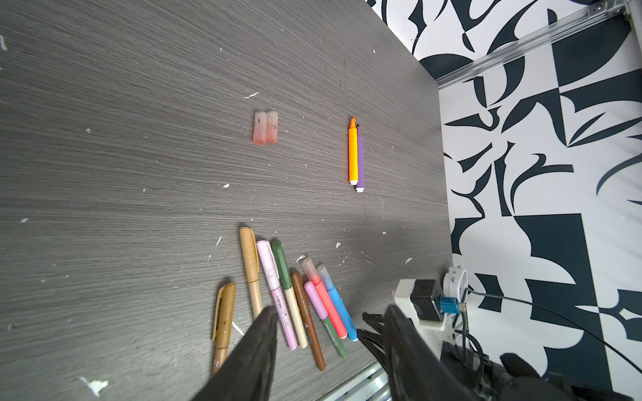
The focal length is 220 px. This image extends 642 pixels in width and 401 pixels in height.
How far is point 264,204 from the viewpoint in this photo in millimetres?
287

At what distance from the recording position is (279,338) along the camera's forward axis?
0.28m

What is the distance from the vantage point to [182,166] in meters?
0.23

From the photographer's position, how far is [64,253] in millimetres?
170

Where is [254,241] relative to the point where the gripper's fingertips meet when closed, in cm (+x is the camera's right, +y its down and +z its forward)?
(-8.7, 0.5, 17.1)

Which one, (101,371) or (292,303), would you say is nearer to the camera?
(101,371)

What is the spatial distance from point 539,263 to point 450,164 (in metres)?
0.36

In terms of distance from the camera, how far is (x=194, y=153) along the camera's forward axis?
23.9cm

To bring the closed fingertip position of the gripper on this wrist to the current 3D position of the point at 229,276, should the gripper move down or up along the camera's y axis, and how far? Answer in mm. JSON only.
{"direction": "down", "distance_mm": 38}

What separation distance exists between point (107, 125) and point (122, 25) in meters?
0.09

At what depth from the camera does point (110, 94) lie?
0.20 metres

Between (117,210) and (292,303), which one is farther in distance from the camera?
(292,303)

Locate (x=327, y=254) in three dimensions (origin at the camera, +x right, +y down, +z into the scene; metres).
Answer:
(-0.002, 0.092, 0.352)

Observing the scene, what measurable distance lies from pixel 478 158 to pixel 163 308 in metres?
0.87

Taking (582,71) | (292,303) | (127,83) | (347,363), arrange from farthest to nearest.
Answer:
(582,71) > (347,363) > (292,303) > (127,83)

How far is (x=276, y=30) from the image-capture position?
0.33m

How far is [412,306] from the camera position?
0.24m

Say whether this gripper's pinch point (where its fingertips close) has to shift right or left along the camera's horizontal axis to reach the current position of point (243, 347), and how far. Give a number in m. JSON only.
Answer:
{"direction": "left", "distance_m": 0.026}

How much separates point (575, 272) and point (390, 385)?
77.2 cm

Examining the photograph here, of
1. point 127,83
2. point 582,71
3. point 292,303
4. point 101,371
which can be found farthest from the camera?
point 582,71

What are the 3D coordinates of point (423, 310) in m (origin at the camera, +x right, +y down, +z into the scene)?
(0.100, 0.118, 0.237)

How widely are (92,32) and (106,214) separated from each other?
0.488 ft

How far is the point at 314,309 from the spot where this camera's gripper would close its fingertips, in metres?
0.25

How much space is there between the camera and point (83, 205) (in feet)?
0.59

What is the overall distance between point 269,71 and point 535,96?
2.541 ft

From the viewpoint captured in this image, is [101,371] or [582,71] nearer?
[101,371]

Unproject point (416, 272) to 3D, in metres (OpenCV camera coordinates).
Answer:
(0.210, 0.181, 0.539)
